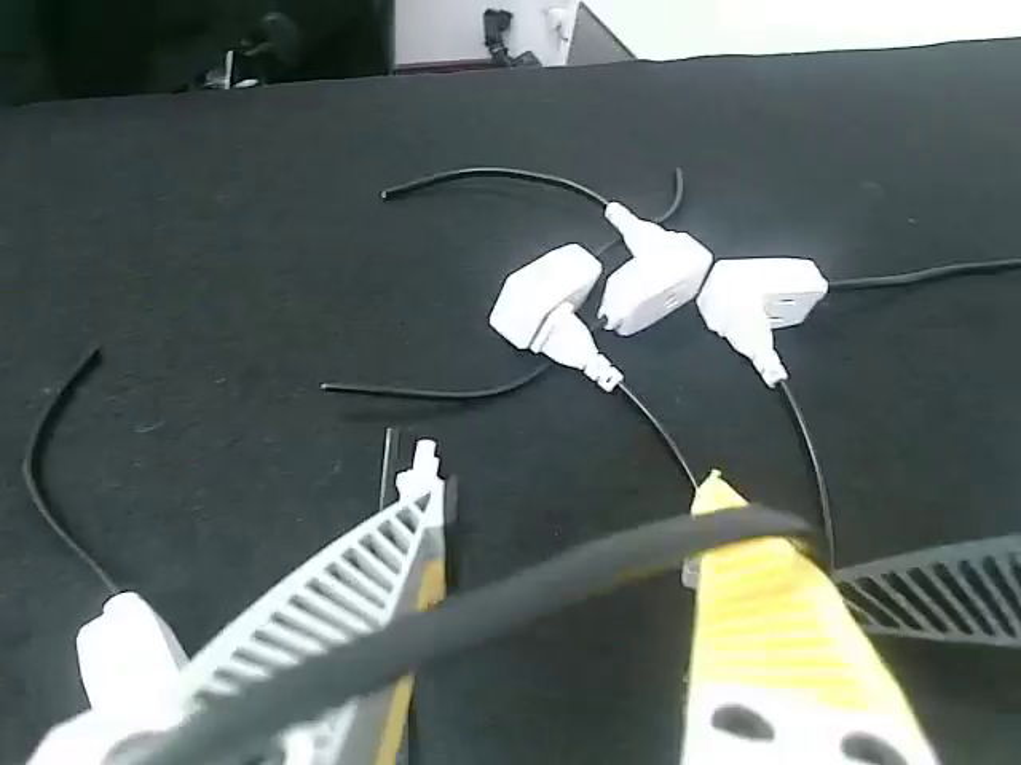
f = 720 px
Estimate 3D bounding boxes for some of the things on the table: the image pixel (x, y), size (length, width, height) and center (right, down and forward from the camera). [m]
- white plug with cable: [535, 308]; [0.056, 0.047, 0.033]; [0.026, -0.027, 0.300] m

